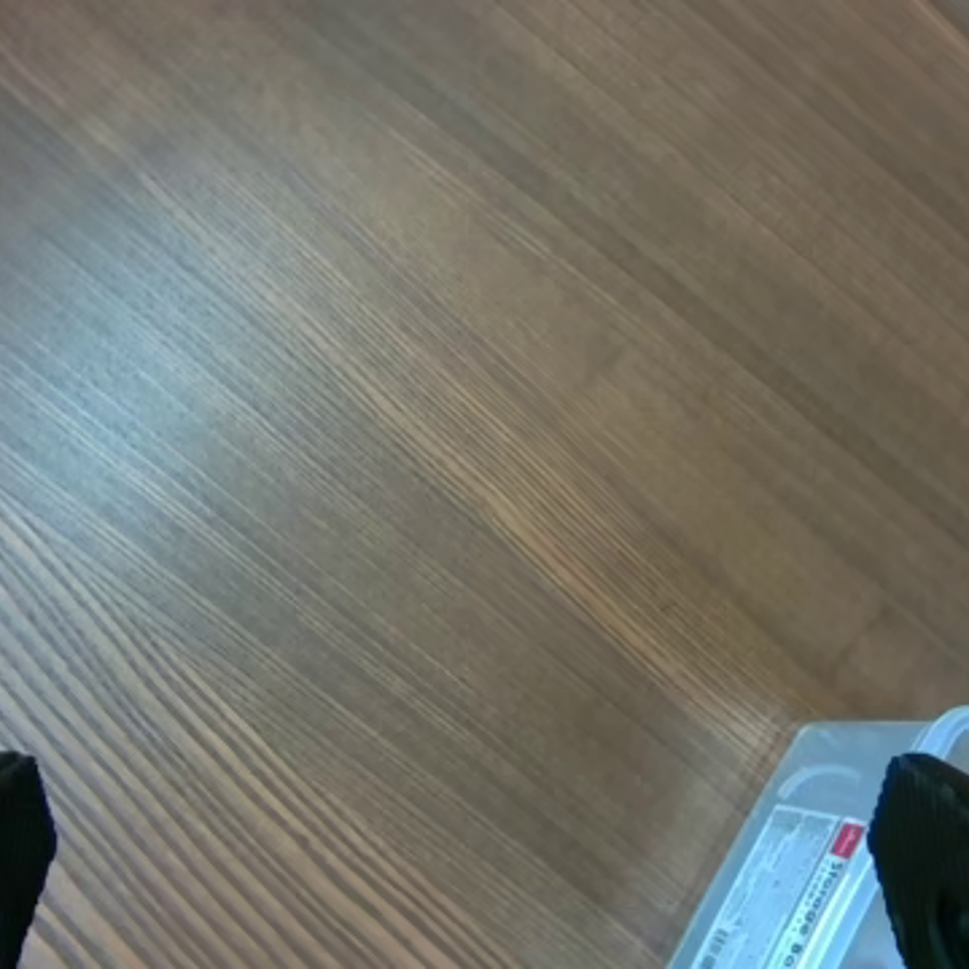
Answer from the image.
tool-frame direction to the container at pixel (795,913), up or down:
down
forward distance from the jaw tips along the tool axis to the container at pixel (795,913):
12.3 cm
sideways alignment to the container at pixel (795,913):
right: 10.7 cm
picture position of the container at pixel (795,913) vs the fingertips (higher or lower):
lower
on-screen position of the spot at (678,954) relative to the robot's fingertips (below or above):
below
